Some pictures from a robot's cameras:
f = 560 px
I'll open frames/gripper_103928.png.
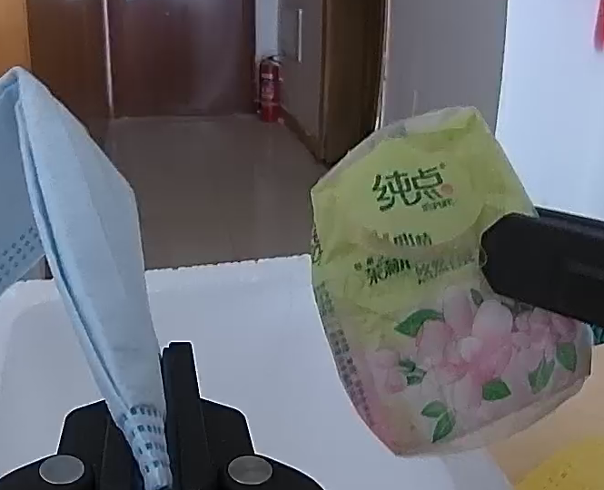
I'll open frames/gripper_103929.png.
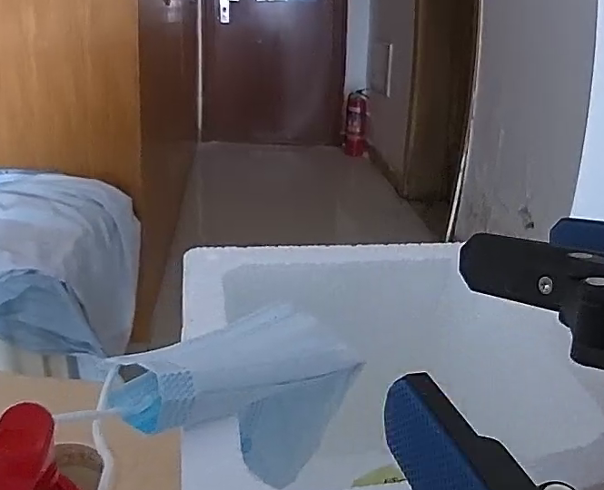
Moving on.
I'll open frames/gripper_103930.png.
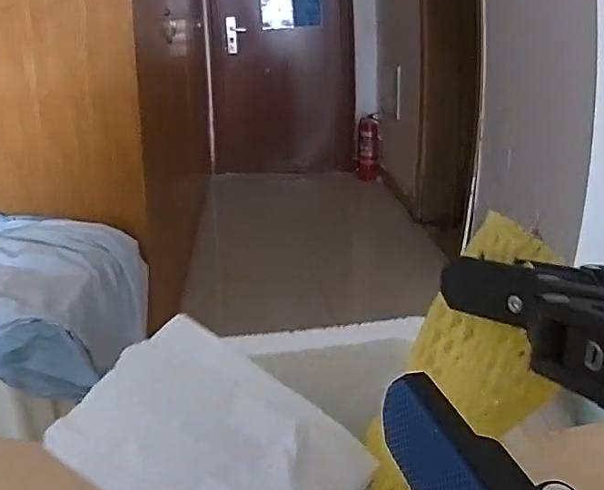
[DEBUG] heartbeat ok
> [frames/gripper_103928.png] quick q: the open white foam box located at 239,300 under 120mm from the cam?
No
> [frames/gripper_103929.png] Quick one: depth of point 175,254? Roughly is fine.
2229mm
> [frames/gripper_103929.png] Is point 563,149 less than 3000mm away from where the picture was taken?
Yes
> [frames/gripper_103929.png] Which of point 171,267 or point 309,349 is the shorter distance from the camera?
Point 309,349
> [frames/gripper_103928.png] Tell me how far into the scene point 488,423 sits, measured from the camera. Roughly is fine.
125mm
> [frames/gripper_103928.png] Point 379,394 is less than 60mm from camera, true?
No
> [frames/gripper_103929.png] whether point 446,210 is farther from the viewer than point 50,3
Yes
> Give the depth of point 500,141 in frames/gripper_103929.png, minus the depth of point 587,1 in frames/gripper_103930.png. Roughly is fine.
665mm
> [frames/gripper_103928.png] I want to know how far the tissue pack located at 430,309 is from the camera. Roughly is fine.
129mm
